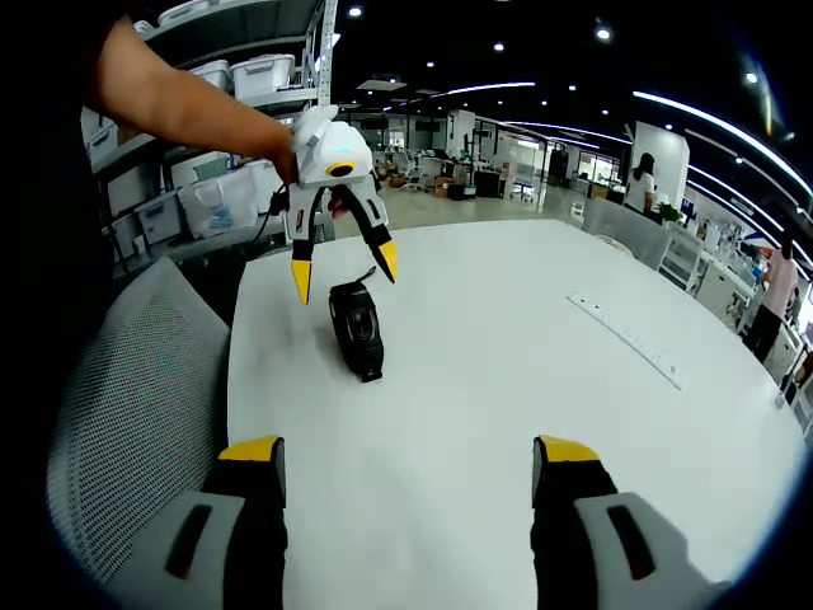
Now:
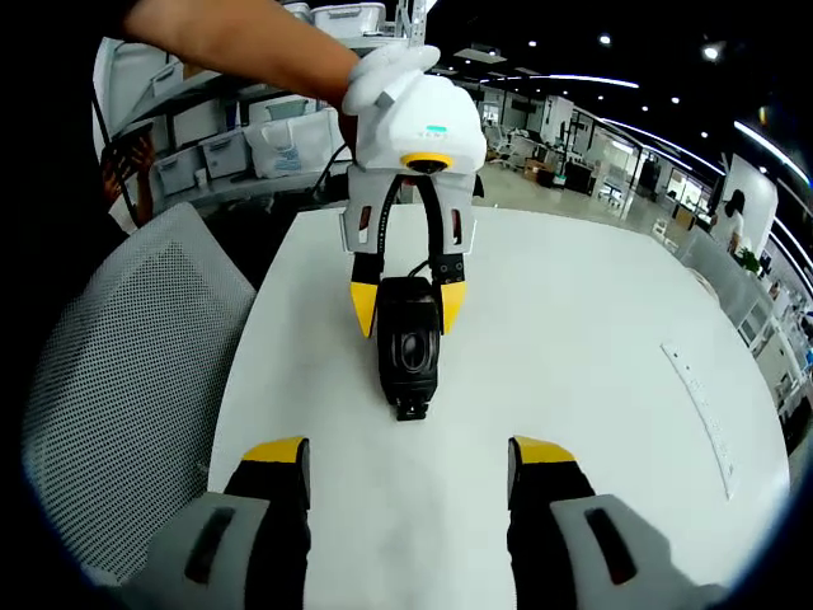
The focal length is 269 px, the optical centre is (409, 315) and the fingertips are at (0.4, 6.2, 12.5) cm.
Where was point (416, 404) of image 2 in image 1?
[373, 368]
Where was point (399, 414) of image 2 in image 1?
[363, 378]
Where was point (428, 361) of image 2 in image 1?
[372, 331]
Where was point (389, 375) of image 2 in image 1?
[350, 353]
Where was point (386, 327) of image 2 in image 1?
[339, 314]
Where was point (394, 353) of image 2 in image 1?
[350, 331]
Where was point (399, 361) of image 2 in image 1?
[354, 334]
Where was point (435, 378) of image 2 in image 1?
[380, 344]
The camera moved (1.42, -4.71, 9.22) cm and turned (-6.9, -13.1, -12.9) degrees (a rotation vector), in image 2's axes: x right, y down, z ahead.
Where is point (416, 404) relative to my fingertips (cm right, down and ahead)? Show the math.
Same point in image 1: (373, 368)
Lens distortion: small
Corrected for the turn = (373, 368) rotated by (6.9, 13.1, 12.9) degrees = (427, 333)
Shift in y = 333 - 404 = -71 px
Pixels from centre = 333 - 315 = 18 px
Depth = (focal length × move down - pixels from centre × move ahead) / shift = (269 × (-4.71) - 18 × 9.22) / (-71) = (-1266.99 - 165.96) / (-71) = -1432.95 / (-71) = 20.2 cm
Right of the camera ≈ 0.5 cm
Down from the camera ≈ 7.1 cm
From the fingertips = (right, down, depth) - fingertips = (0.5, 7.1, 20.2) - (0.4, 6.2, 12.5) = (0.1, 0.9, 7.7) cm
Between the fingers? no
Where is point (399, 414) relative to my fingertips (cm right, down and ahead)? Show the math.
Same point in image 1: (363, 378)
Lens distortion: small
Corrected for the turn = (363, 378) rotated by (6.9, 13.1, 12.9) degrees = (416, 339)
Shift in y = 339 - 414 = -75 px
Pixels from centre = 339 - 315 = 24 px
Depth = (focal length × move down - pixels from centre × move ahead) / shift = (269 × (-4.71) - 24 × 9.22) / (-75) = (-1266.99 - 221.28) / (-75) = -1488.27 / (-75) = 19.8 cm
Right of the camera ≈ -0.8 cm
Down from the camera ≈ 7.8 cm
From the fingertips = (right, down, depth) - fingertips = (-0.8, 7.8, 19.8) - (0.4, 6.2, 12.5) = (-1.2, 1.6, 7.3) cm
Between the fingers? no
